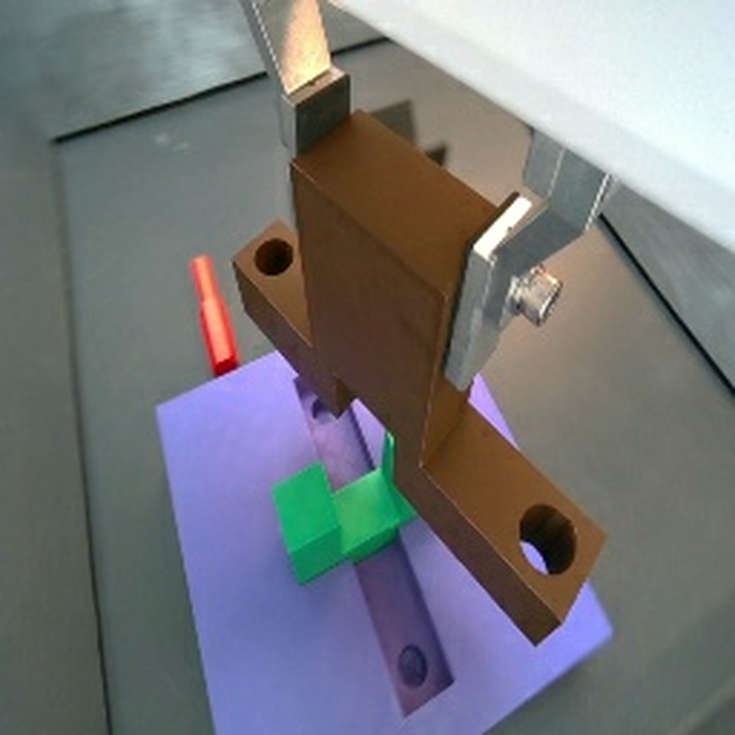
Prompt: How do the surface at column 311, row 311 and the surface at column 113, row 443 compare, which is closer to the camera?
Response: surface at column 311, row 311

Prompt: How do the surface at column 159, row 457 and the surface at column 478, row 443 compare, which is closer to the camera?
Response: surface at column 478, row 443

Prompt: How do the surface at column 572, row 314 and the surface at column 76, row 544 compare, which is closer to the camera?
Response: surface at column 76, row 544

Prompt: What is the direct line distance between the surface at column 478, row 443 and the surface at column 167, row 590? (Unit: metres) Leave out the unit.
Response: 0.256

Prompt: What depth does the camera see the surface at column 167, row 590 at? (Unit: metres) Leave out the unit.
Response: 0.328

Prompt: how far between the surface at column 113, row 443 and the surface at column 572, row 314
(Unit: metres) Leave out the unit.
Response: 0.427

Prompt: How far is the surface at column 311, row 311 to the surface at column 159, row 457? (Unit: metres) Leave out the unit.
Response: 0.244

